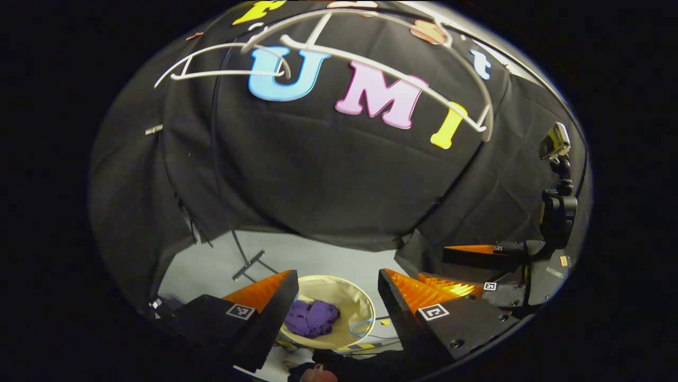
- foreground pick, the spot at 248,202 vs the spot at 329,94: the spot at 329,94
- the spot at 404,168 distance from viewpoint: 30.8 inches
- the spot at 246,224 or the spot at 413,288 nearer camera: the spot at 413,288
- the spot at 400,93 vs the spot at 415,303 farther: the spot at 400,93
